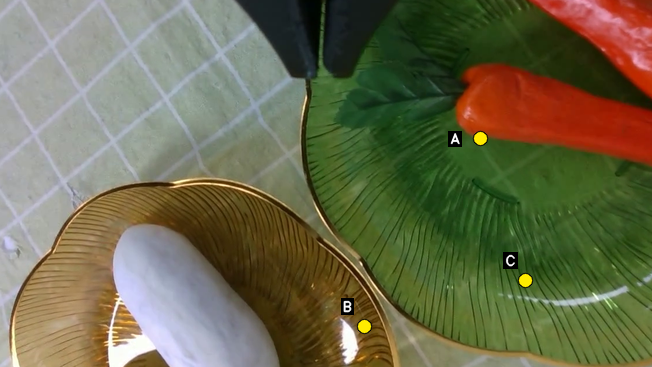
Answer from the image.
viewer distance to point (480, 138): 29.2 centimetres
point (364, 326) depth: 30.2 centimetres
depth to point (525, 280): 28.1 centimetres
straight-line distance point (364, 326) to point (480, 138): 12.5 centimetres
